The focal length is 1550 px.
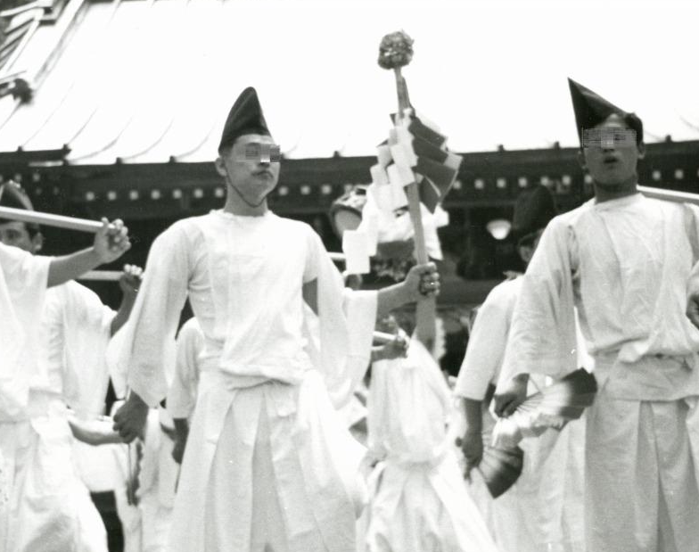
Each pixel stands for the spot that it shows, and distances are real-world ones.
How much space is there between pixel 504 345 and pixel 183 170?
106 inches

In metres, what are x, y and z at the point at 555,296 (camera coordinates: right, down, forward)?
(0.69, 0.07, 5.20)

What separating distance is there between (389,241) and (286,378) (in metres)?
1.85

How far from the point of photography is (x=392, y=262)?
7.23 metres

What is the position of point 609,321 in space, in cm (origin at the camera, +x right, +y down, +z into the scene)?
(86, 15, 514)

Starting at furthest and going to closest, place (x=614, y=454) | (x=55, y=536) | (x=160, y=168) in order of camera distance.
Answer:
(x=160, y=168), (x=55, y=536), (x=614, y=454)

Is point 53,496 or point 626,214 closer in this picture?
point 626,214

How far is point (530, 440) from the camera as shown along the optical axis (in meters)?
7.57

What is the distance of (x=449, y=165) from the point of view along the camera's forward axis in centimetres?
577

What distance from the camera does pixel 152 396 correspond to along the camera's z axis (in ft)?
16.8

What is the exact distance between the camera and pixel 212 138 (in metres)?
8.97

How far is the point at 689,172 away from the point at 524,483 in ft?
8.71

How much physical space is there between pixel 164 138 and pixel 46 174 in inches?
28.3

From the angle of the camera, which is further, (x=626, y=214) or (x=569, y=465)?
(x=569, y=465)

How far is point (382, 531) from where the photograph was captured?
719 centimetres

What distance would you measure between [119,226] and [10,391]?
78cm

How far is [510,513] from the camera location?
317 inches

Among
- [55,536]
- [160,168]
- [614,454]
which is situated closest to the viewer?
[614,454]

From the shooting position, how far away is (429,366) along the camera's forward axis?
305 inches

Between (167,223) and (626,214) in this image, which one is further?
(167,223)

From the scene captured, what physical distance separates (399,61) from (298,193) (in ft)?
12.5

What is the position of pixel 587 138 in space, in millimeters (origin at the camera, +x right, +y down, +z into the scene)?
(806, -464, 5264)

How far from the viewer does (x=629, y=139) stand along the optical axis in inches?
208
